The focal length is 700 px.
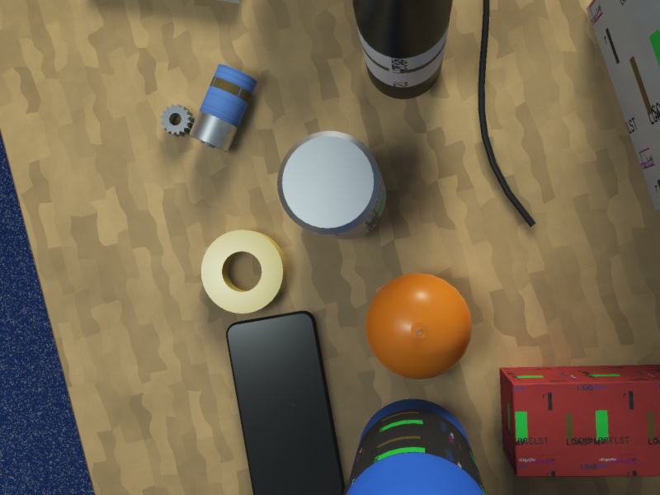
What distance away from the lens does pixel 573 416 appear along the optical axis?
0.472 m

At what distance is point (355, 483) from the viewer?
0.398 m

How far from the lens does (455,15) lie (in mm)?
557

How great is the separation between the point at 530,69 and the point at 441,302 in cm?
20.2

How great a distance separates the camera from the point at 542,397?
0.475 m

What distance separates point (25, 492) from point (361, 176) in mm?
1082

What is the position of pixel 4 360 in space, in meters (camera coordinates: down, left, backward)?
(0.199, 0.576, -1.247)

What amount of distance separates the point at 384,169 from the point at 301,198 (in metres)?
0.135

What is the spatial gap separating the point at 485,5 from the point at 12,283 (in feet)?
3.311

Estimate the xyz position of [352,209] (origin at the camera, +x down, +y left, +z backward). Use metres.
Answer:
(-0.024, -0.014, -0.441)

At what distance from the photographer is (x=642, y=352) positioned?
53.7 cm

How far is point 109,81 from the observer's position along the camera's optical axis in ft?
1.929

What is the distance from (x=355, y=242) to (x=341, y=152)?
0.133 meters

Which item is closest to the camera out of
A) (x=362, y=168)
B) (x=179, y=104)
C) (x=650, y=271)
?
(x=362, y=168)

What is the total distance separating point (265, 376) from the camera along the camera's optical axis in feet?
1.840

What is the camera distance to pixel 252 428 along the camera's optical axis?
1.841 ft

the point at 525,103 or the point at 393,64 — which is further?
the point at 525,103

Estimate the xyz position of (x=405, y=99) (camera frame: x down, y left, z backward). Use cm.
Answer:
(-11.8, -6.0, -56.0)

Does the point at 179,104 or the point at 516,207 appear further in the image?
the point at 179,104

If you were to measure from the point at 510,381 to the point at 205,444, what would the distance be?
251mm

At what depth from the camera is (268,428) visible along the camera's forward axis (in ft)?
1.837

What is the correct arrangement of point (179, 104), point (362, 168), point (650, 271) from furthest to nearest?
1. point (179, 104)
2. point (650, 271)
3. point (362, 168)
